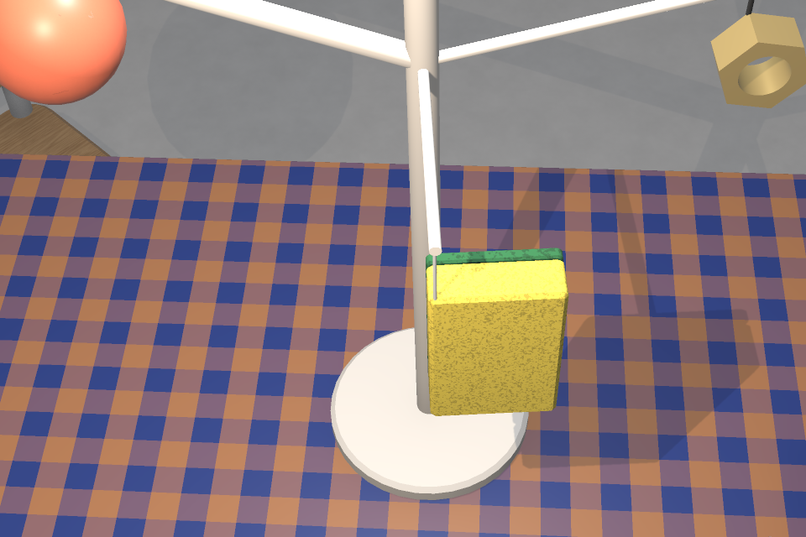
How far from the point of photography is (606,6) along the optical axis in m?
2.523

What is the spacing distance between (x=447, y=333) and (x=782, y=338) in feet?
1.243

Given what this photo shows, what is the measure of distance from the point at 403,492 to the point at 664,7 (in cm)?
35.6

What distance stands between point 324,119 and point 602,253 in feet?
4.765

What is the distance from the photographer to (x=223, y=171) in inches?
39.84

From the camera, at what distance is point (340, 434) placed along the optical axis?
850 mm

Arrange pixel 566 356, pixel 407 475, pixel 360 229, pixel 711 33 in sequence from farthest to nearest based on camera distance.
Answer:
pixel 711 33, pixel 360 229, pixel 566 356, pixel 407 475

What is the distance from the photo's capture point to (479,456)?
2.747 feet

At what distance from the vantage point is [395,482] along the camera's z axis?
828 millimetres

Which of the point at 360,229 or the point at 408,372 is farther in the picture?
the point at 360,229

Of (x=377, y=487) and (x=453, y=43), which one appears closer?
(x=377, y=487)

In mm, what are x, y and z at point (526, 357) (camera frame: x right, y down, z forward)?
(57, 41, 623)

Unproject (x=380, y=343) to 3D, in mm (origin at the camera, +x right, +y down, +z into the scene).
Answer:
(-15, 50, 893)

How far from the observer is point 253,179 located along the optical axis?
3.300 ft

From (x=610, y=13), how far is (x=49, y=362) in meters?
0.477

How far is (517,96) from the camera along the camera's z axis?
2381mm

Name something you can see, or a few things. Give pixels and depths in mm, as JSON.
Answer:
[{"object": "sponge", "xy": [495, 331], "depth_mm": 606}]

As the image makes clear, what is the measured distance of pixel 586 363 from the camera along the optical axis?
0.896 metres
